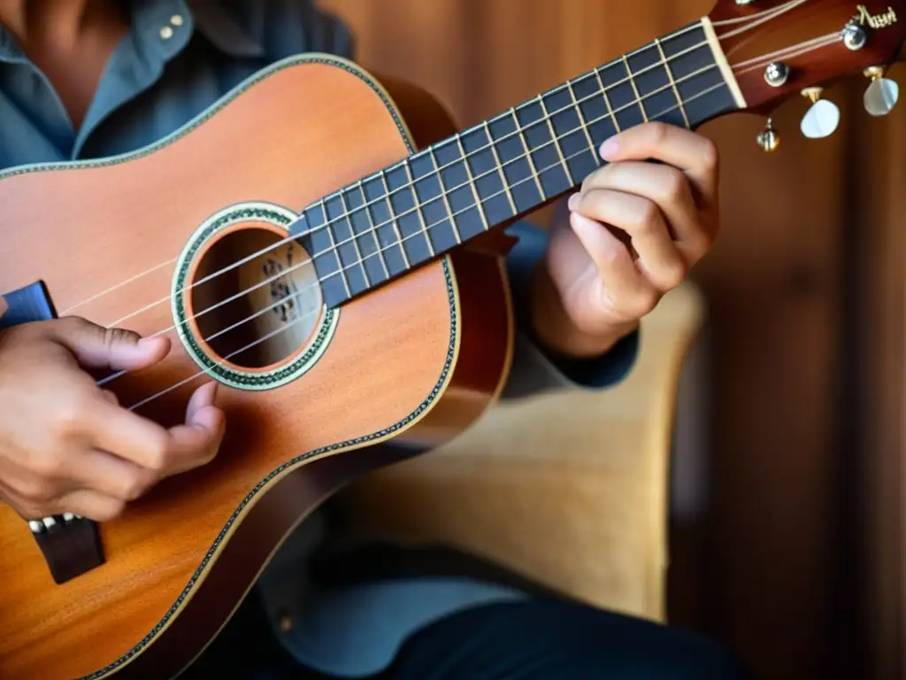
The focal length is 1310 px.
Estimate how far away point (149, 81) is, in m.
0.663
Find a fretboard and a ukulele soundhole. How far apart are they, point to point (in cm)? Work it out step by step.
Fretboard: at (506, 163), depth: about 52.8 cm
Ukulele soundhole: at (252, 299), depth: about 61.0 cm
Offset across the image: about 12.7 cm
Depth offset = 61.0 - 52.8 = 8.2 cm
Distance = sqrt(offset across the image^2 + depth offset^2) = sqrt(12.7^2 + 8.2^2) = 15.1 cm
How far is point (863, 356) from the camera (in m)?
0.861
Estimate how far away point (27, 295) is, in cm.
58.8
